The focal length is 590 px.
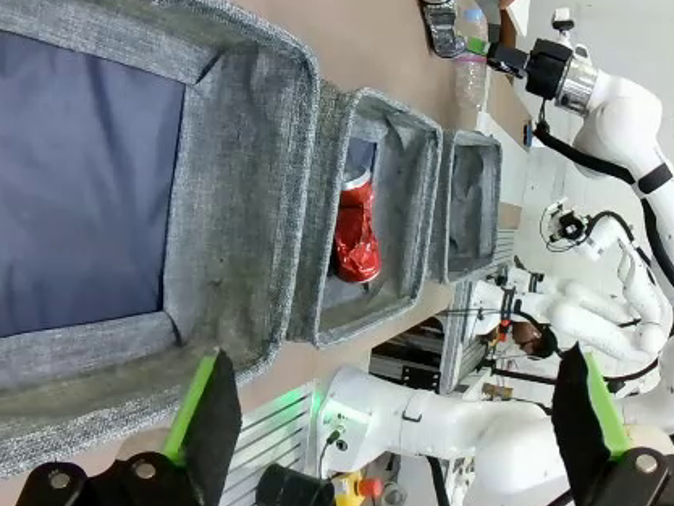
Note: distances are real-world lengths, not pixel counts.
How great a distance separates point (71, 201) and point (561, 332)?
203.9cm

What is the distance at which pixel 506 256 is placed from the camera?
9.026 ft

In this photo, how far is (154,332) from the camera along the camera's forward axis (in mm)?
395

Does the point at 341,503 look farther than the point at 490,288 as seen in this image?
No

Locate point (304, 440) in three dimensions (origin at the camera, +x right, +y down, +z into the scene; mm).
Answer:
(-59, 331, 998)

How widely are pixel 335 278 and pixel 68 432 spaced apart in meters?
0.424

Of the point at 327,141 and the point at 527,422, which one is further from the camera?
the point at 527,422

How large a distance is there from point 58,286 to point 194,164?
0.133m

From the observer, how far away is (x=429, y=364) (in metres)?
2.206

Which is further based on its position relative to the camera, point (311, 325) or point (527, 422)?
point (527, 422)

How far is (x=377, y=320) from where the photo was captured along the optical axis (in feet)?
1.990

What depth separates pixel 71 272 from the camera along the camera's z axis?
1.074 feet

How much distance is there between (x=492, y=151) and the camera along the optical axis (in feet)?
3.257

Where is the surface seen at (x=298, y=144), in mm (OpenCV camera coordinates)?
(-26, -72, 387)

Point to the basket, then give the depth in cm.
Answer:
[256, 139], 39.9 cm

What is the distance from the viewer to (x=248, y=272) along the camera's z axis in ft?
1.355

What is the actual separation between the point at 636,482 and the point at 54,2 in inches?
12.59

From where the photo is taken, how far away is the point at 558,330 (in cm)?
206.4
